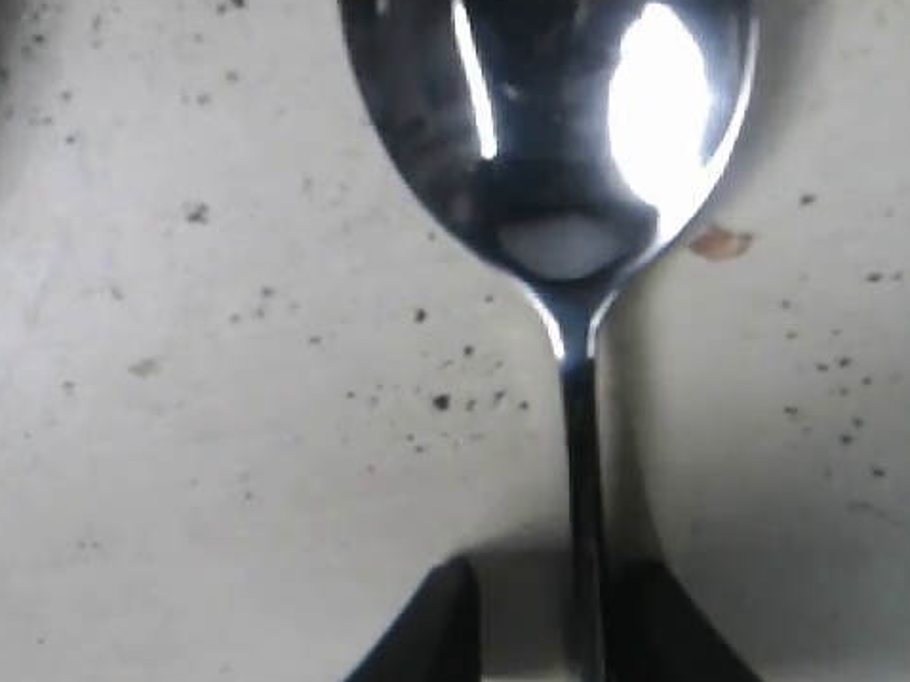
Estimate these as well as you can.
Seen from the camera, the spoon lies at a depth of 91 mm.
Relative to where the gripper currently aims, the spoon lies 1 mm to the right and 65 mm up.
